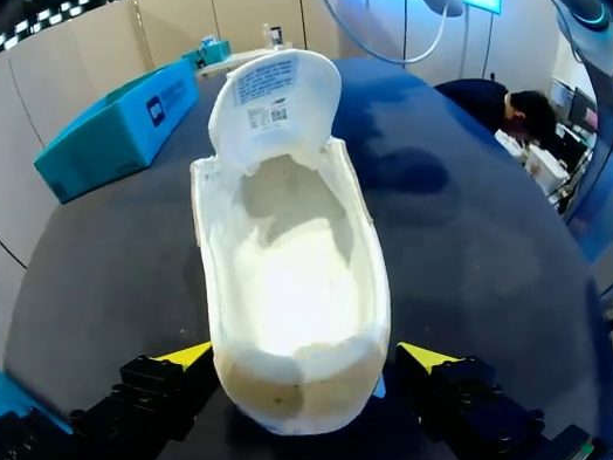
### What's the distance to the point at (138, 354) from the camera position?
6.4 in

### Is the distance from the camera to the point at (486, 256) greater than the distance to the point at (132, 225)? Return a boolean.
false

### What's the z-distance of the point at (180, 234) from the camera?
9.8 in

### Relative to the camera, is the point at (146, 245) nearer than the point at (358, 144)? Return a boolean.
true

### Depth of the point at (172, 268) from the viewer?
8.7 in

